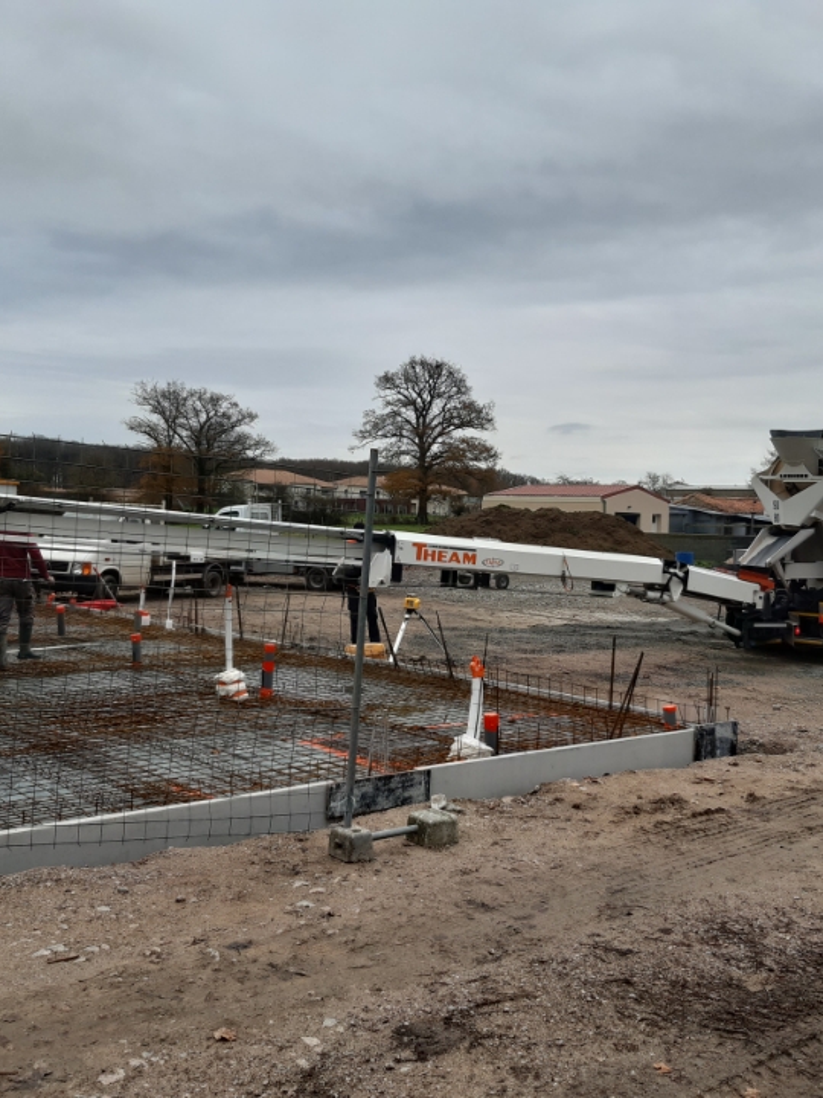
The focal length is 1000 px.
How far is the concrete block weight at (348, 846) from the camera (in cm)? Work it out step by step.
Edge pixels: (328, 844), (373, 844)
Physical span: about 24.8 cm
Span in the image = 373 - 328 = 45 px
Depth = focal length * physical span / span in the image = 1000 * 24.8 / 45 = 551.1 cm
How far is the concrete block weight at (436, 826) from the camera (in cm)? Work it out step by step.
Edge pixels: (407, 825), (458, 825)
Physical span: about 29.2 cm
Span in the image = 458 - 407 = 51 px
Depth = focal length * physical span / span in the image = 1000 * 29.2 / 51 = 572.5 cm
